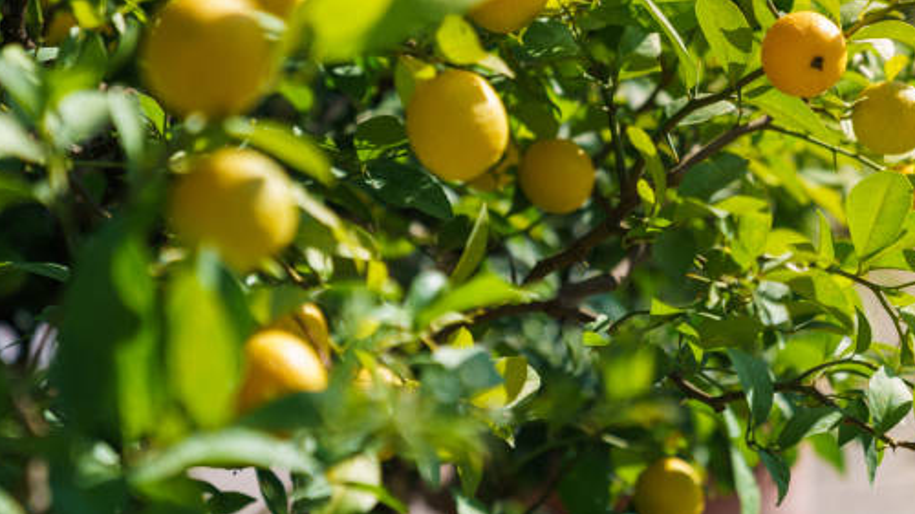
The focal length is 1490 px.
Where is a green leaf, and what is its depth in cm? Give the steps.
Position in the image: (224, 456)
Edge pixels: (132, 469), (317, 461)
Apparent span = √((317 - 132)² + (469 - 461)²) = 185 px
True span ≈ 7.6 cm
Distance = focal length × true span / apparent span = 1490 × 7.6 / 185 = 61.2 cm
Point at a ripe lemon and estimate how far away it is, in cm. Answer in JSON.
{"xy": [207, 53], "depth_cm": 67.2}
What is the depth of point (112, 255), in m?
0.643
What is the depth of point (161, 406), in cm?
66.7
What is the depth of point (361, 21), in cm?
62.4
